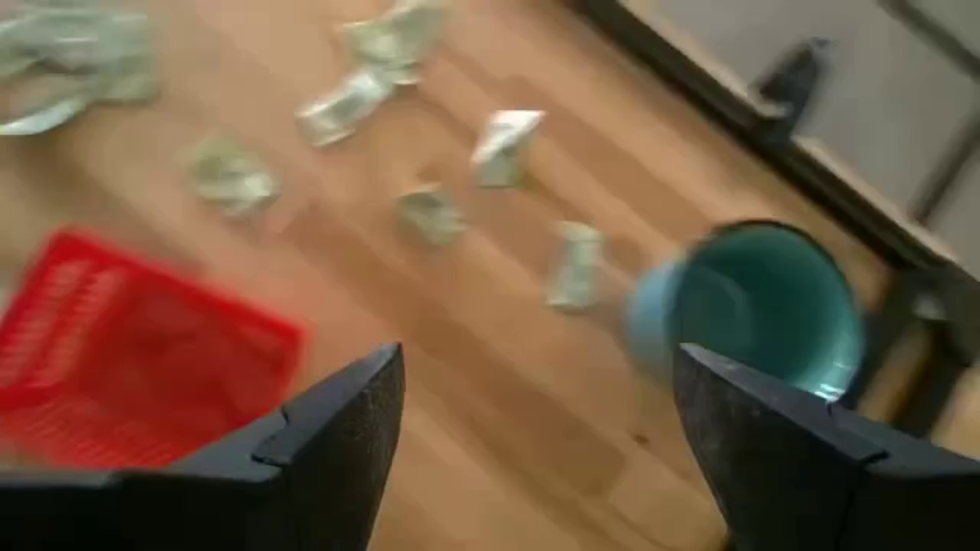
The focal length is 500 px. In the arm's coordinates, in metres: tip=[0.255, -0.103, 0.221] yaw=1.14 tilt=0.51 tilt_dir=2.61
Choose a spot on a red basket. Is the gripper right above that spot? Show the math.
Red basket: pixel (147, 365)
Spot straight below the gripper: (494, 356)
Gap right in the image ~ -0.224 m
Gap up in the image ~ -0.006 m
Image right, in the arm's axes = (cos(yaw), sin(yaw)) = (cos(1.14), sin(1.14)) = (0.418, 0.909)
Image up, in the arm's axes = (-sin(yaw), cos(yaw)) = (-0.909, 0.418)
Move = gap right * image right + gap up * image up = -0.224 * (0.418, 0.909) + (-0.006) * (-0.909, 0.418) = (-0.088, -0.206) m
Goal = tip + move = (0.255, -0.103) + (-0.088, -0.206) = (0.167, -0.309) m
Length of the move = sqrt((-0.088)**2 + (-0.206)**2) = 0.224 m
Lined up (within 0.02 m)? 0.224 >= 0.02, so no
